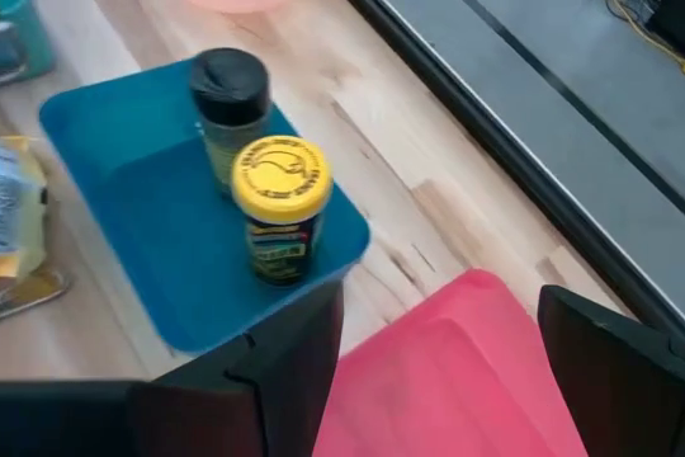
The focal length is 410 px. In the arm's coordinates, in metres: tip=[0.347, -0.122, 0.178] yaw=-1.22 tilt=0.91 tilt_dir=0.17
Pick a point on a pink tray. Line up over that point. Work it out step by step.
Pink tray: pixel (445, 391)
Going straight down, the gripper lands at: (356, 402)
Offset right in the image ~ 0.062 m
Offset up in the image ~ 0.009 m
Image right, in the arm's axes = (cos(yaw), sin(yaw)) = (cos(-1.22), sin(-1.22)) = (0.344, -0.939)
Image up, in the arm's axes = (-sin(yaw), cos(yaw)) = (0.939, 0.344)
Move = offset right * image right + offset up * image up = 0.062 * (0.344, -0.939) + 0.009 * (0.939, 0.344) = (0.030, -0.055) m
Target = tip + move = (0.347, -0.122) + (0.030, -0.055) = (0.377, -0.177) m
Distance to move = sqrt(0.030**2 + (-0.055)**2) = 0.063 m
Already lined up (within 0.02 m)? 0.063 >= 0.02, so no
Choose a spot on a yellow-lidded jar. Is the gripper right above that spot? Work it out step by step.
Yellow-lidded jar: pixel (282, 183)
Going straight down, the gripper lands at: (356, 402)
Offset right in the image ~ -0.058 m
Offset up in the image ~ 0.084 m
Image right, in the arm's axes = (cos(yaw), sin(yaw)) = (cos(-1.22), sin(-1.22)) = (0.344, -0.939)
Image up, in the arm's axes = (-sin(yaw), cos(yaw)) = (0.939, 0.344)
Move = offset right * image right + offset up * image up = -0.058 * (0.344, -0.939) + 0.084 * (0.939, 0.344) = (0.059, 0.083) m
Target = tip + move = (0.347, -0.122) + (0.059, 0.083) = (0.406, -0.039) m
Distance to move = sqrt(0.059**2 + 0.083**2) = 0.102 m
Lined up (within 0.02 m)? 0.102 >= 0.02, so no
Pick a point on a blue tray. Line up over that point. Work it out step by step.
Blue tray: pixel (118, 122)
Going straight down, the gripper lands at: (356, 402)
Offset right in the image ~ -0.182 m
Offset up in the image ~ 0.167 m
Image right, in the arm's axes = (cos(yaw), sin(yaw)) = (cos(-1.22), sin(-1.22)) = (0.344, -0.939)
Image up, in the arm's axes = (-sin(yaw), cos(yaw)) = (0.939, 0.344)
Move = offset right * image right + offset up * image up = -0.182 * (0.344, -0.939) + 0.167 * (0.939, 0.344) = (0.094, 0.228) m
Target = tip + move = (0.347, -0.122) + (0.094, 0.228) = (0.441, 0.106) m
Distance to move = sqrt(0.094**2 + 0.228**2) = 0.247 m
Already lined up (within 0.02 m)? 0.247 >= 0.02, so no
